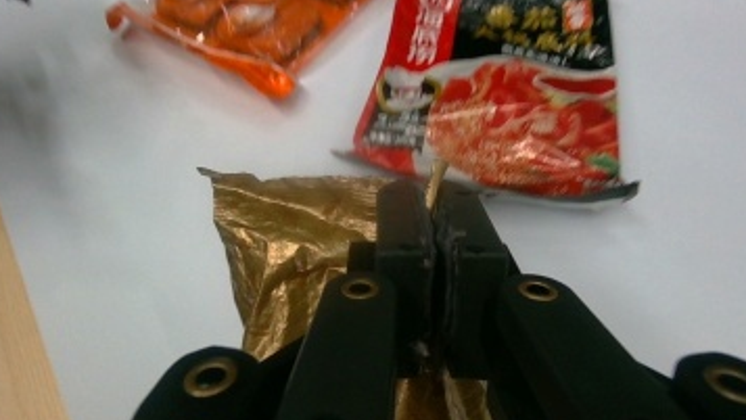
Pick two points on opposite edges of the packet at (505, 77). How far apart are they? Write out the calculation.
Actual size ≈ 13.6 cm
Opposite edges: (380, 70), (616, 85)
Size in pixels = √((616 - 380)² + (85 - 70)²) = 236 px
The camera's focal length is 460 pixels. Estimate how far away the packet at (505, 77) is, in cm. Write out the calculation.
Distance = focal length × actual size / size in pixels = 460 × 13.6 / 236 = 26.5 cm
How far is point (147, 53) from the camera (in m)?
0.337
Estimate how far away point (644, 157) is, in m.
0.264
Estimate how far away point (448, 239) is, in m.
0.086
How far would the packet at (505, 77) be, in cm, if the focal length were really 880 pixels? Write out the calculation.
Distance = focal length × actual size / size in pixels = 880 × 13.6 / 236 = 50.7 cm
